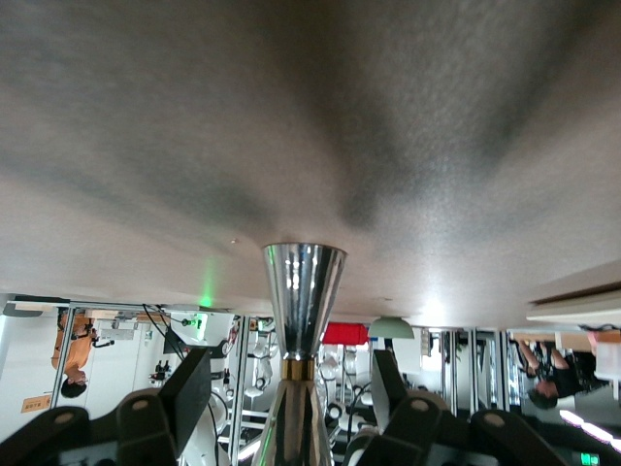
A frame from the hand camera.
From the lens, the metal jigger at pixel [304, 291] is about 6.2 inches away.
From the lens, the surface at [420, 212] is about 4.4 inches away.
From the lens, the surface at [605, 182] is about 3.3 inches away.
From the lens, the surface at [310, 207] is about 4.5 inches away.
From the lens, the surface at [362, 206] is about 4.3 inches away.
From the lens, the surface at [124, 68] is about 2.1 inches away.
